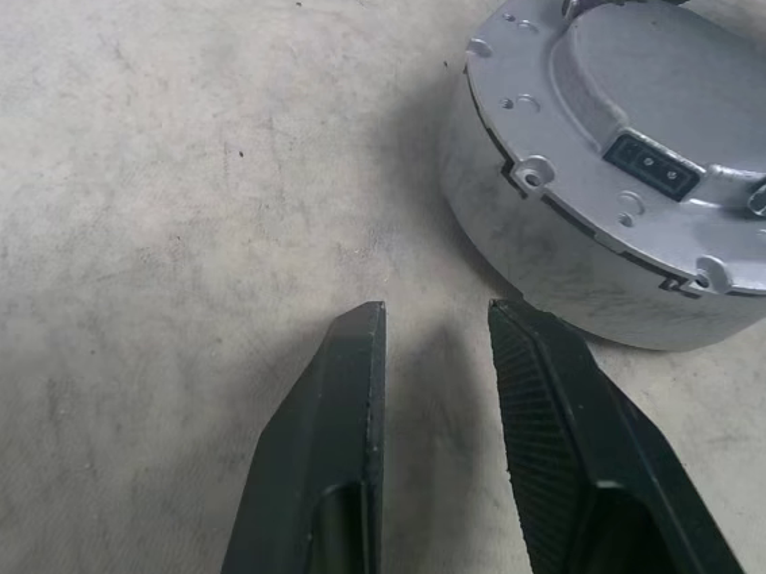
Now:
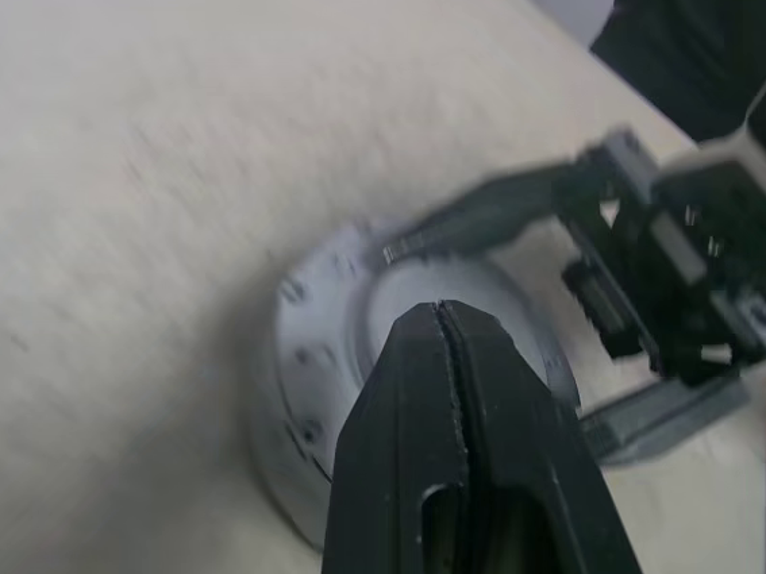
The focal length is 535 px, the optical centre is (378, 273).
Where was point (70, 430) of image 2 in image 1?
[301, 219]
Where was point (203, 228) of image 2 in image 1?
[374, 46]
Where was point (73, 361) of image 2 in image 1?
[287, 164]
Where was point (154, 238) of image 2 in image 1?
[331, 58]
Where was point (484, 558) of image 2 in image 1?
on the gripper
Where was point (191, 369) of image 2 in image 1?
[395, 166]
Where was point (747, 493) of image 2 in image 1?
out of view
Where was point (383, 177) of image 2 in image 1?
out of view
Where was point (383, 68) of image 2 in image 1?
out of view
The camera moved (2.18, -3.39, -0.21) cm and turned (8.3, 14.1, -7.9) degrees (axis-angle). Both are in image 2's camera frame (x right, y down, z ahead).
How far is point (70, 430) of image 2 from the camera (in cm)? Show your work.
Same point in image 1: (301, 219)
Lens distortion: small
Corrected for the turn = (301, 219) rotated by (-8.3, -14.1, 7.9) degrees = (163, 276)
Shift in y = 276 - 430 = -154 px
Pixels from centre = 276 - 273 = 3 px
Depth = (focal length × move down - pixels from centre × move ahead) / shift = (535 × (-3.39) - 3 × (-0.21)) / (-154) = (-1813.65 - (-0.63)) / (-154) = -1813.02 / (-154) = 11.8 cm
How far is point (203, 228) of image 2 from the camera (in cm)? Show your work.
Same point in image 1: (374, 46)
Lens distortion: small
Corrected for the turn = (374, 46) rotated by (-8.3, -14.1, 7.9) degrees = (269, 121)
Shift in y = 121 - 228 = -107 px
Pixels from centre = 121 - 273 = -152 px
Depth = (focal length × move down - pixels from centre × move ahead) / shift = (535 × (-3.39) - (-152) × (-0.21)) / (-107) = (-1813.65 - 31.92) / (-107) = -1845.57 / (-107) = 17.2 cm
